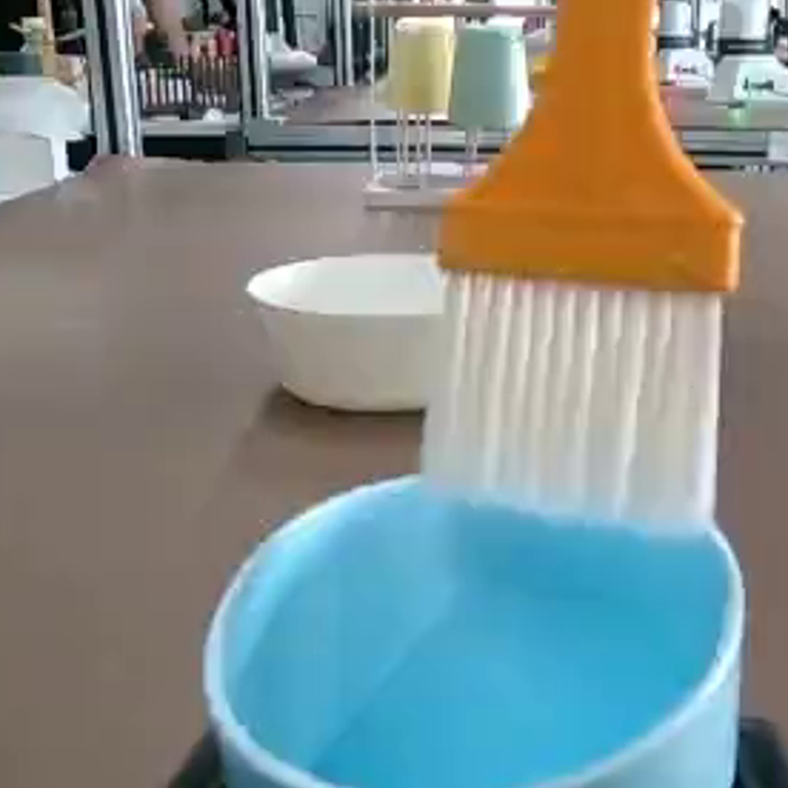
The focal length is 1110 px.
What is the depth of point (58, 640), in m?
0.291
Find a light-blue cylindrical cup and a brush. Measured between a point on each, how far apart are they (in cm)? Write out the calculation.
Light-blue cylindrical cup: at (478, 703), depth ≈ 16.8 cm
Brush: at (592, 252), depth ≈ 14.2 cm
Gap in the image plane ≈ 6.7 cm
Depth gap = 16.8 - 14.2 = 2.6 cm
Straight-line distance = √(gap in the image plane² + depth gap²) = √(6.7² + 2.6²) = 7.2 cm
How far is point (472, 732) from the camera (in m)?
0.168
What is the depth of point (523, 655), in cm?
16.7
